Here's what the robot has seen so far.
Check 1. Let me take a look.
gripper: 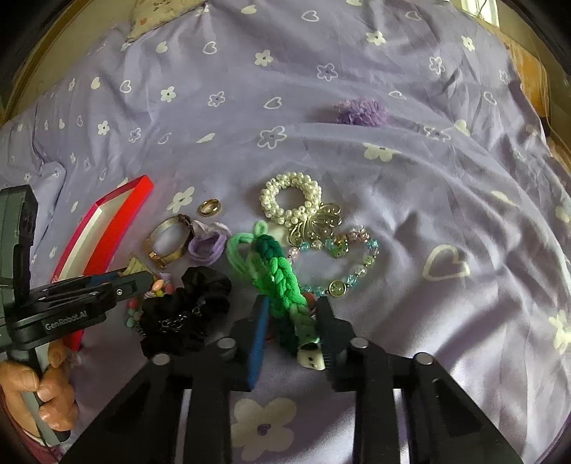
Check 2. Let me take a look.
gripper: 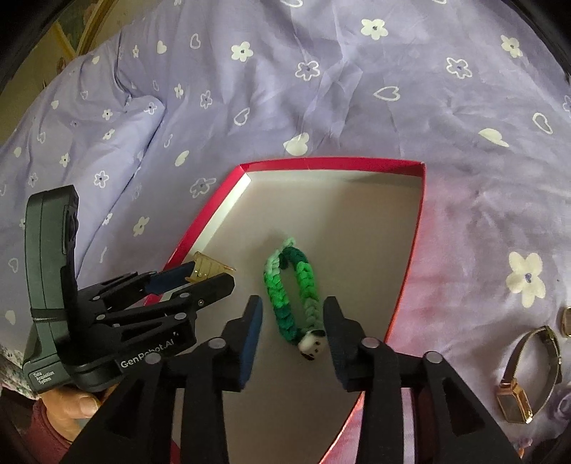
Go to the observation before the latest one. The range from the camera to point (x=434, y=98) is 294 millimeters.
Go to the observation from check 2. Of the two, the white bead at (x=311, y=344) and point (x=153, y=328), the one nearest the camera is point (x=153, y=328).
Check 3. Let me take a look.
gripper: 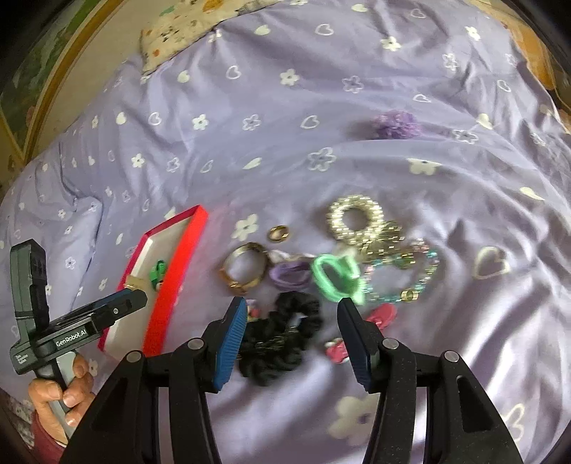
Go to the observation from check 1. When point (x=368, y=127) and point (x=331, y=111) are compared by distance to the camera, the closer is point (x=368, y=127).
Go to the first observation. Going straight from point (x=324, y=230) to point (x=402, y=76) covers 406 millimeters.
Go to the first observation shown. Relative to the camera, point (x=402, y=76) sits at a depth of 302 millimeters.
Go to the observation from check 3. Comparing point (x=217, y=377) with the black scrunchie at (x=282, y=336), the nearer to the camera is point (x=217, y=377).
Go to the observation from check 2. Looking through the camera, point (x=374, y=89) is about 222 millimeters away.
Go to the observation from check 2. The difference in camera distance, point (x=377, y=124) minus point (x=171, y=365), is 138 millimeters.
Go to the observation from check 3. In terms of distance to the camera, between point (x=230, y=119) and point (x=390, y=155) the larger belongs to point (x=230, y=119).
